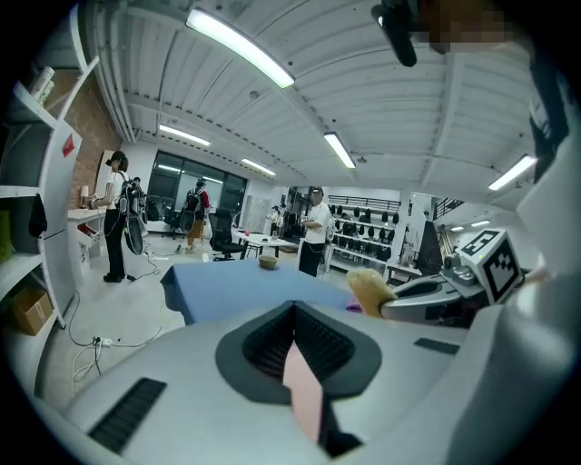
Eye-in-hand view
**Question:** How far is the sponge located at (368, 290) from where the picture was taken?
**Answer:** 0.5 feet

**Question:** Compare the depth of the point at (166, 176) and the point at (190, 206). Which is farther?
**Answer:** the point at (166, 176)

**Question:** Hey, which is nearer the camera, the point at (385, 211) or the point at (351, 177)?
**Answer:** the point at (385, 211)

